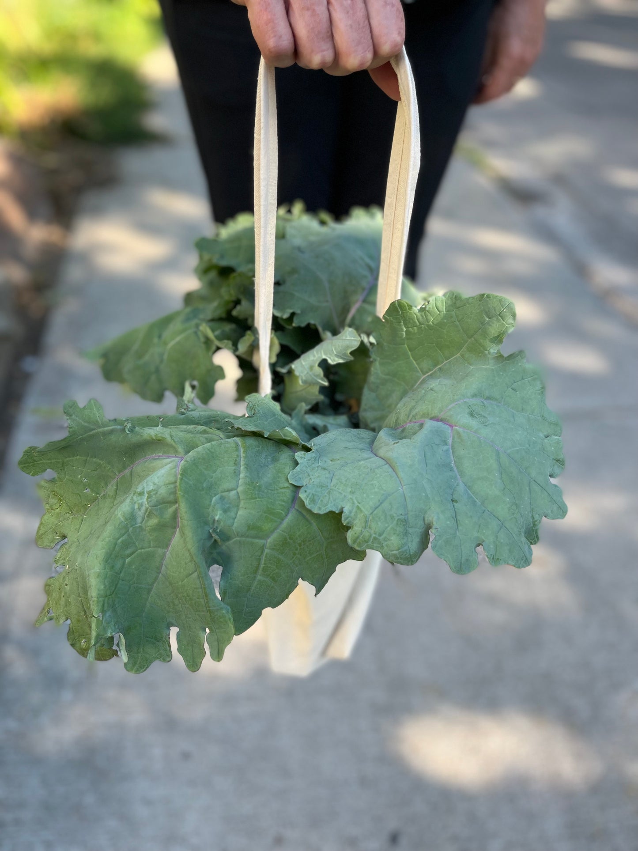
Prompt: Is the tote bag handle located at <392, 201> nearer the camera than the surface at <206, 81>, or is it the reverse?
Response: The tote bag handle located at <392, 201>.

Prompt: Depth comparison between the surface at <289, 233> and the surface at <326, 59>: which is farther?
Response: The surface at <289, 233>.

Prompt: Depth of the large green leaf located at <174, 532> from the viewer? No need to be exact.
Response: Roughly 721 millimetres.

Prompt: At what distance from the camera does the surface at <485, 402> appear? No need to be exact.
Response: Roughly 768 millimetres.

